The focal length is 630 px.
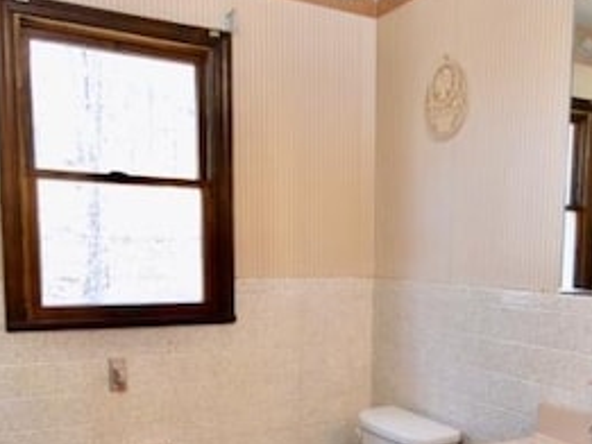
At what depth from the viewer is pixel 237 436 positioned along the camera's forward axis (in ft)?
8.01

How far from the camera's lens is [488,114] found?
6.69 feet

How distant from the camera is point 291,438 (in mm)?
2520

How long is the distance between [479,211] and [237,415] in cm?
123

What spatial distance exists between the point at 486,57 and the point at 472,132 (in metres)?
0.24

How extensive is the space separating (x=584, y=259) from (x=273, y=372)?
52.3 inches

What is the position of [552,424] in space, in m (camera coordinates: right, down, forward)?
(0.75, 0.59, 1.69)

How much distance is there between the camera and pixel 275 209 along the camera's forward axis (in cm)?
254

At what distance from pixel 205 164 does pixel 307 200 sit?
0.43 meters

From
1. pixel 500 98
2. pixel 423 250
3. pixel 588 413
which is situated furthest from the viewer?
pixel 423 250

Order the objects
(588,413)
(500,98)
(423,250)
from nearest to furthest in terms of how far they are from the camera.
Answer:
(588,413) < (500,98) < (423,250)

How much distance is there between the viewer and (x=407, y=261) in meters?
2.44

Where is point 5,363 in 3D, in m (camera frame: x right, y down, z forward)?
(-0.92, 0.47, 2.17)

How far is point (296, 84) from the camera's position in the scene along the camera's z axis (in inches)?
102

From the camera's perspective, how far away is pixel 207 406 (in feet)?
7.88

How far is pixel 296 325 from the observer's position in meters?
2.56

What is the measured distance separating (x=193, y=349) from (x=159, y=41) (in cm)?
111

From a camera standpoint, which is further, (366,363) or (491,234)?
(366,363)

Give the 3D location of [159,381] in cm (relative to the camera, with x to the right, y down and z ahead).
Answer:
(-48, 59, 234)

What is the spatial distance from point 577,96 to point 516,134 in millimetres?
238

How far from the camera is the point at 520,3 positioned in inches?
76.1

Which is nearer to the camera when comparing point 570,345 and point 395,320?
point 570,345

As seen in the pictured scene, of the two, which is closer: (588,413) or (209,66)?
(588,413)
